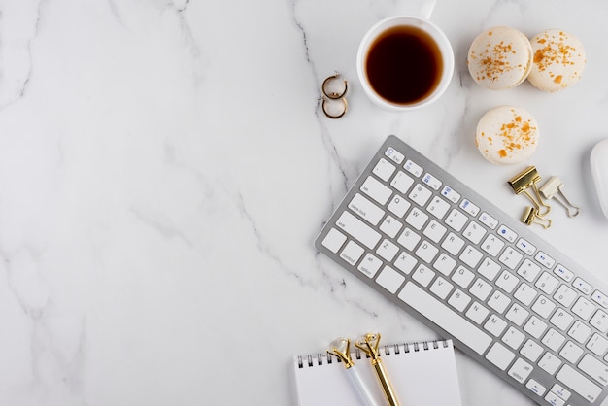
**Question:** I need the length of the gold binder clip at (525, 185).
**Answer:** around 4.2 cm

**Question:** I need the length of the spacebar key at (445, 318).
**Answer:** around 8.6 cm

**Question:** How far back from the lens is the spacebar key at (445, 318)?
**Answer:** around 73.5 cm

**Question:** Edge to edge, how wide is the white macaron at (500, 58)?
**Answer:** around 5.1 cm

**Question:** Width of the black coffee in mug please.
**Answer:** around 6.5 cm

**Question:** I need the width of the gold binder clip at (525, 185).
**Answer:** around 2.5 cm

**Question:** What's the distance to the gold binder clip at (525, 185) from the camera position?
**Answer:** around 74.2 cm

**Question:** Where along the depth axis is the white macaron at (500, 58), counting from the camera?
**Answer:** around 71.3 cm

